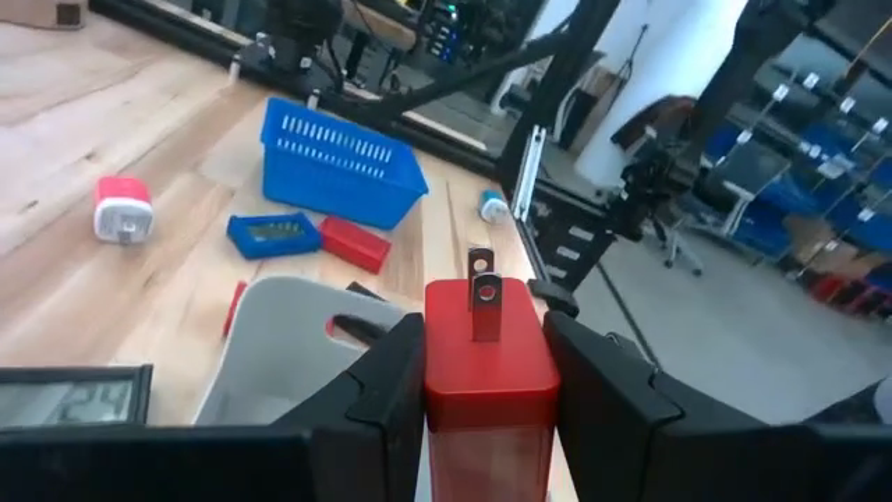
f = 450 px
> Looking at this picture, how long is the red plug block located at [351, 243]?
6.0 cm
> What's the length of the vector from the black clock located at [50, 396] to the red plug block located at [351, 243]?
22.2 cm
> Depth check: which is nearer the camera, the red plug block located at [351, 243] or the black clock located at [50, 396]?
the black clock
